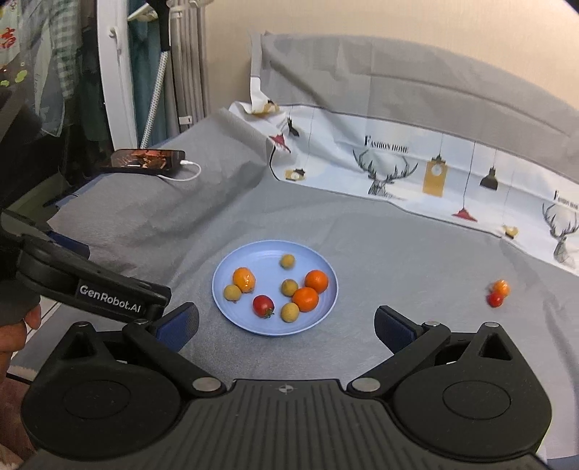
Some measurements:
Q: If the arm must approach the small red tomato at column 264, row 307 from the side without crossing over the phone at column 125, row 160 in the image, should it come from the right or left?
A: right
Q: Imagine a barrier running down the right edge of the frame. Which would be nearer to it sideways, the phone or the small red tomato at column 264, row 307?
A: the small red tomato
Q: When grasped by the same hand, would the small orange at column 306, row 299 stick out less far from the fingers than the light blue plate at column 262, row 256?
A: yes
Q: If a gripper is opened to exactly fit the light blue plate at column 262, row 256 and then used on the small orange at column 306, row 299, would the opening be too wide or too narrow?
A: too wide
